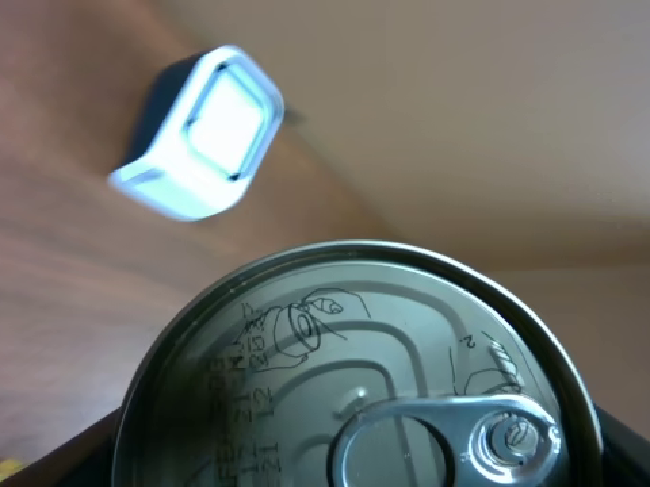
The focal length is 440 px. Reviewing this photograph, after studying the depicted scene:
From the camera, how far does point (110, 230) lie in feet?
1.154

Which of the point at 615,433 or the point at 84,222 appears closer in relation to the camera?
the point at 615,433

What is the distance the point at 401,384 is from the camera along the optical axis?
6.7 cm

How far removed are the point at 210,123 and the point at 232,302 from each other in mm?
302

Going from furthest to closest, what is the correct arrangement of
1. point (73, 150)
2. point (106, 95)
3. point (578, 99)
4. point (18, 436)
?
1. point (578, 99)
2. point (106, 95)
3. point (73, 150)
4. point (18, 436)

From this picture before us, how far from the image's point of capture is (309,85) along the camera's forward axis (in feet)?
1.596

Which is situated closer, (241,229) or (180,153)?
(180,153)

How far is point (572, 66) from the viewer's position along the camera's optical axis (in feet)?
1.308

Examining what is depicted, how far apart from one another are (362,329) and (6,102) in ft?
1.076

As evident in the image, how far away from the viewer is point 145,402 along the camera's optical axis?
0.068 metres

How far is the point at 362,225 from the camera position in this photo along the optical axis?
719 mm

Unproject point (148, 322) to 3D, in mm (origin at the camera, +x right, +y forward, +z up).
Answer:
(-144, 373, -65)

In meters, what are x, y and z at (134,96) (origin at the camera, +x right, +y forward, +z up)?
(-0.157, 0.377, 0.122)

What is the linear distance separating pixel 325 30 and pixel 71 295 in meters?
0.308

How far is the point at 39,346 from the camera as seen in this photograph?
304 millimetres

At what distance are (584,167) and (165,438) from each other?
62.1 centimetres

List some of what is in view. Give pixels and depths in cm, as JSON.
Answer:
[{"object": "pull-tab can", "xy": [360, 365], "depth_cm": 6.8}]

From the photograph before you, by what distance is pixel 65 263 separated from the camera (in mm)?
321
